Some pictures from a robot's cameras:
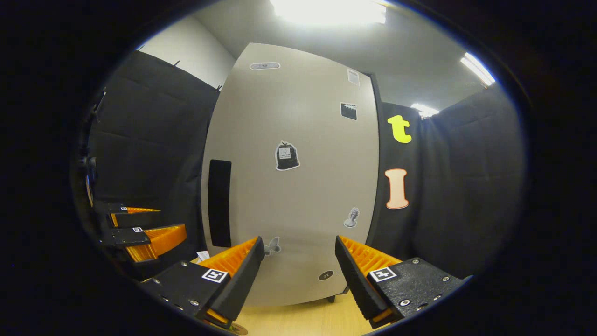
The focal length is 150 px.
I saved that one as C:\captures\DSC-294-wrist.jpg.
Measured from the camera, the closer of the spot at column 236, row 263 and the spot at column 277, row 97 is the spot at column 236, row 263.
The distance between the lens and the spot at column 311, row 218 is 236 millimeters.
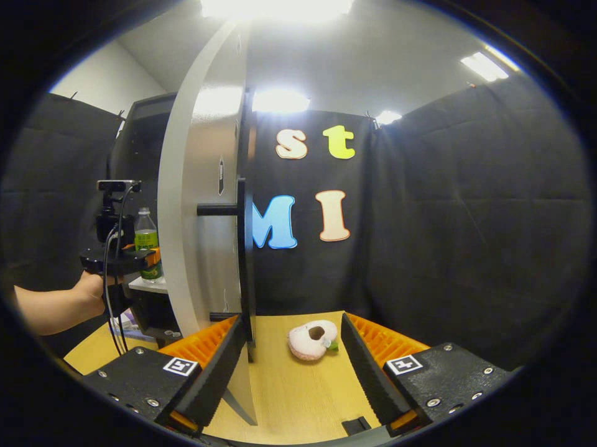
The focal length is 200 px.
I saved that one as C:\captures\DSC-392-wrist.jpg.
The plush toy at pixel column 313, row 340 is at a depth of 537 millimeters.
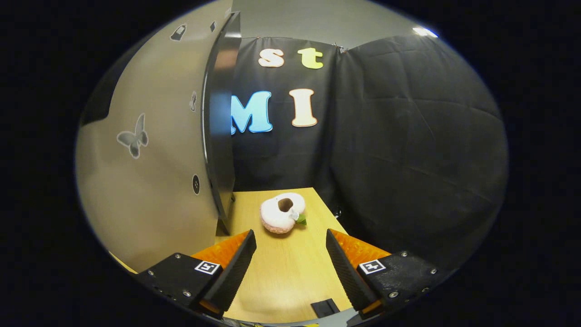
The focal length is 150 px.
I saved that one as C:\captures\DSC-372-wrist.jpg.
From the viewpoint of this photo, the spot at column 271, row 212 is 478 millimeters away.
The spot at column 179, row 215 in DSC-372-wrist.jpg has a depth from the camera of 157 millimeters.
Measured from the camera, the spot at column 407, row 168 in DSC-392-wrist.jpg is 876 millimeters away.
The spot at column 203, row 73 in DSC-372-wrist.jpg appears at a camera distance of 214 millimeters.
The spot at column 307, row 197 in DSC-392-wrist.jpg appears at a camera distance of 1031 millimeters.
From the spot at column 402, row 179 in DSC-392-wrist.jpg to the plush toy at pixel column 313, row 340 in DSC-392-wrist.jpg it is 911 millimeters.
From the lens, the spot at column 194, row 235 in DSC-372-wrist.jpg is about 185 millimeters away.
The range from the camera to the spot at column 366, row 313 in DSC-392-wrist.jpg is 987 millimeters.
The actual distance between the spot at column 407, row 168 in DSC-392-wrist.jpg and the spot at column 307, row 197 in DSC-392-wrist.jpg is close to 560 millimeters.
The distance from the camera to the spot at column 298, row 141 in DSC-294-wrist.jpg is 226 millimeters.
